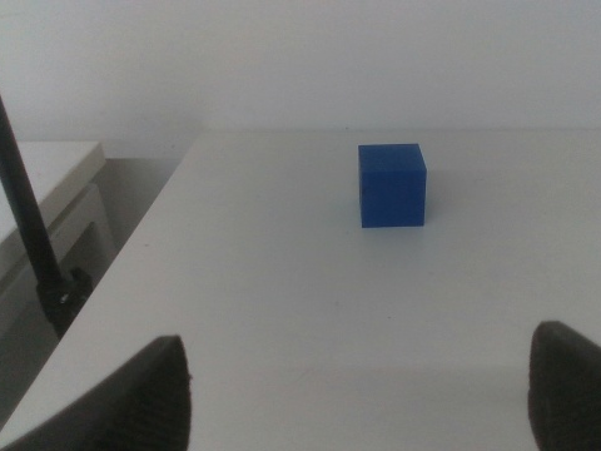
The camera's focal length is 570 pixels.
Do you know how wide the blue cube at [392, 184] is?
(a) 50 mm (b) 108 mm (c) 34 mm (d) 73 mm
(a)
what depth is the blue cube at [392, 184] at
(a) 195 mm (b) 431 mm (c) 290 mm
(b)
